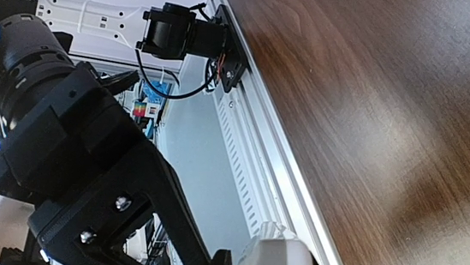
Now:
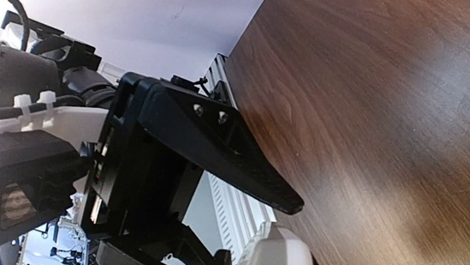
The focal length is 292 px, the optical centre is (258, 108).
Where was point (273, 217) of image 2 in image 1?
[289, 149]
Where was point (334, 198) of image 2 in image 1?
[358, 119]
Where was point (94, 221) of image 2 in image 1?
moved
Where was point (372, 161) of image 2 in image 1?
[404, 69]
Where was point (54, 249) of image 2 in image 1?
hidden
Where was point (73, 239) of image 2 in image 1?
hidden
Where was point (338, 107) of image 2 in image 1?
[355, 9]
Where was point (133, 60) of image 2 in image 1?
out of view
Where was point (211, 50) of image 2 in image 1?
out of view
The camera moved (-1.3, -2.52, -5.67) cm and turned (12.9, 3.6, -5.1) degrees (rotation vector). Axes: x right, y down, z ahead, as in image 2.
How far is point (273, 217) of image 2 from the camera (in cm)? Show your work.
Same point in image 1: (289, 149)
Lens distortion: too large to triangulate
Estimated depth: about 35.7 cm
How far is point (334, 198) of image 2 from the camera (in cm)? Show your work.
Same point in image 1: (358, 119)
Lens distortion: too large to triangulate
Estimated depth: about 28.9 cm
